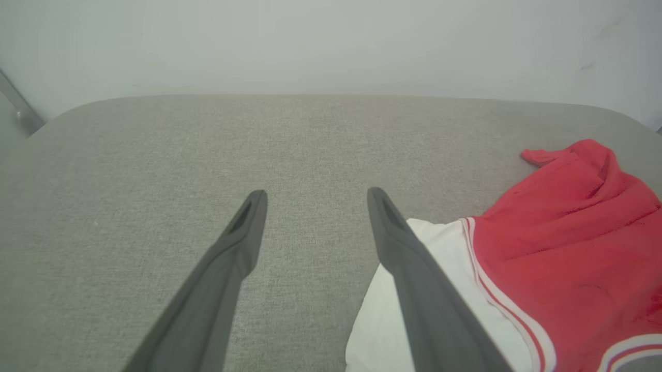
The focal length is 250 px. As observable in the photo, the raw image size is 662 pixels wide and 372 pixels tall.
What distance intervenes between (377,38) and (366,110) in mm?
239

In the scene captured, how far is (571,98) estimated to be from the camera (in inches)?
26.84

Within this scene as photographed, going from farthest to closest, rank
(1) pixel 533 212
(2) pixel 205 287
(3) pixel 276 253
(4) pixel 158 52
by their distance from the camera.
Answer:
(4) pixel 158 52
(1) pixel 533 212
(3) pixel 276 253
(2) pixel 205 287

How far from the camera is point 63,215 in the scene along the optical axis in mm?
232

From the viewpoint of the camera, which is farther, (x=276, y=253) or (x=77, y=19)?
(x=77, y=19)

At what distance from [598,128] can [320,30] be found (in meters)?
0.543

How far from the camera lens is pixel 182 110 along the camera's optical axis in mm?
375

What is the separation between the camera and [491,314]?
17.7 centimetres

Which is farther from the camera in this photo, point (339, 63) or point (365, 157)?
point (339, 63)

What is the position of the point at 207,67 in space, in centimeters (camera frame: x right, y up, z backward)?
(-26.3, 24.0, -54.0)

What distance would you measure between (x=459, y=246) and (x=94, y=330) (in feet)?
0.937

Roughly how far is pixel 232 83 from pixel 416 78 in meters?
0.431

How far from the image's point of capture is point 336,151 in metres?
0.311

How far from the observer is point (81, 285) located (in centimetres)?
19.0

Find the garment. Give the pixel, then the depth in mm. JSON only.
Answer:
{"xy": [569, 248], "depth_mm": 210}

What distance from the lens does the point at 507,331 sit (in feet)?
0.543

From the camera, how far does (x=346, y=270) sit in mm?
211

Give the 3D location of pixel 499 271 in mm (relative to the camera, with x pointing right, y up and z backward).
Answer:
(139, -77, -203)
